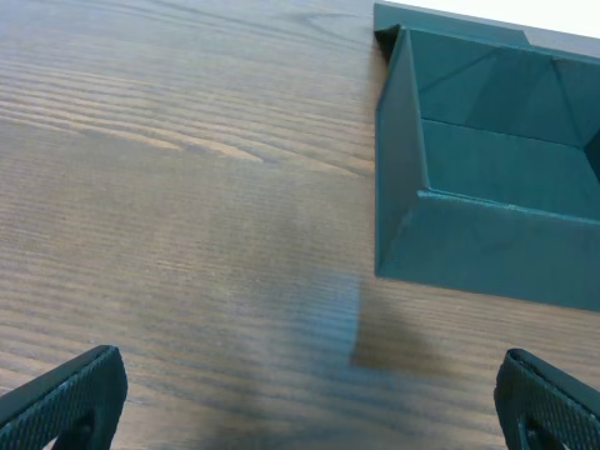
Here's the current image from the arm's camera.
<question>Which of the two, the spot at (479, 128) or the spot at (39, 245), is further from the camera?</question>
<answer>The spot at (479, 128)</answer>
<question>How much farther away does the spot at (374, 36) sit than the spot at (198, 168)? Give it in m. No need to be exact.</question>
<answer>About 0.17 m</answer>
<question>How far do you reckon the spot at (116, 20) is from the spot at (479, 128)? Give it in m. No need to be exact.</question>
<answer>About 0.37 m</answer>
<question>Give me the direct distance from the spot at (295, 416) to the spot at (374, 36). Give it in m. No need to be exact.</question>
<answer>About 0.42 m</answer>
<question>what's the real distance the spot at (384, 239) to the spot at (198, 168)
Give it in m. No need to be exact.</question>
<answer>About 0.14 m</answer>
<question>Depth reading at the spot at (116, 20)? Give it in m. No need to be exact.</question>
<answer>About 0.42 m</answer>
